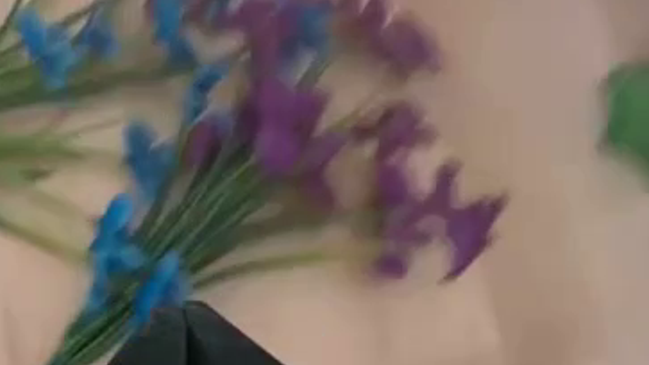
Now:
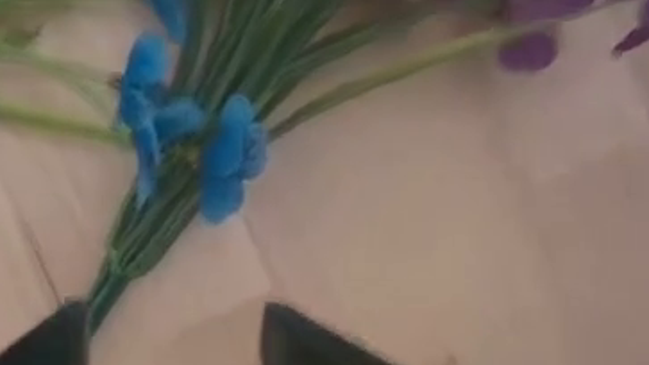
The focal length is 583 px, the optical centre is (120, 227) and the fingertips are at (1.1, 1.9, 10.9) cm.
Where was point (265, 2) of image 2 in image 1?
[205, 191]
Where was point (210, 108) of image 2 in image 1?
[153, 256]
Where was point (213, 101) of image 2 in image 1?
[157, 251]
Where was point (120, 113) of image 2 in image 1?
[93, 245]
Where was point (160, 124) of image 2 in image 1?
[111, 260]
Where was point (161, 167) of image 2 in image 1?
[111, 290]
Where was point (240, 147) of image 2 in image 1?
[163, 290]
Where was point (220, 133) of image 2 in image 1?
[153, 276]
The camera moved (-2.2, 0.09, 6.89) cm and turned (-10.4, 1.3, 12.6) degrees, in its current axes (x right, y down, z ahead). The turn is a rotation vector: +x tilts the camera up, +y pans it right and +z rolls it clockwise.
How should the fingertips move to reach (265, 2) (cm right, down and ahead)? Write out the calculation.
In image 1: (205, 191)
Lens distortion: small
With the camera's turn undone = (205, 191) rotated by (10.4, -1.3, -12.6) degrees = (172, 66)
Disparity in x = 172 - 265 = -93 px
Pixels from centre = 172 - 120 = 52 px
Depth = (focal length * move right - pixels from centre * move ahead) / disparity = (583 * (-2.2) - 52 * 6.89) / (-93) = (-1282.6 - 358.28) / (-93) = -1640.88 / (-93) = 17.6 cm
Right of the camera = (x - centre x) * depth / focal length = (265 - 120) * 17.6 / 583 = 4.4 cm
Down from the camera = (y - centre y) * depth / focal length = (2 - 227) * 17.6 / 583 = -6.8 cm
Offset = (right, down, depth) - fingertips = (4.4, -6.8, 17.6) - (1.1, 1.9, 10.9) = (3.3, -8.7, 6.7) cm
Is that point where the fingertips would close? no
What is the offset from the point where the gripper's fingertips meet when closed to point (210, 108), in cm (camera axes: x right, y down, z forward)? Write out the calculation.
In image 1: (153, 256)
Lens distortion: small
With the camera's turn undone = (153, 256) rotated by (10.4, -1.3, -12.6) degrees = (134, 144)
Disparity in x = 134 - 210 = -76 px
Pixels from centre = 134 - 120 = 14 px
Depth = (focal length * move right - pixels from centre * move ahead) / disparity = (583 * (-2.2) - 14 * 6.89) / (-76) = (-1282.6 - 96.46) / (-76) = -1379.06 / (-76) = 18.1 cm
Right of the camera = (x - centre x) * depth / focal length = (210 - 120) * 18.1 / 583 = 2.8 cm
Down from the camera = (y - centre y) * depth / focal length = (108 - 227) * 18.1 / 583 = -3.7 cm
Offset = (right, down, depth) - fingertips = (2.8, -3.7, 18.1) - (1.1, 1.9, 10.9) = (1.7, -5.6, 7.2) cm
Is that point where the fingertips would close? no
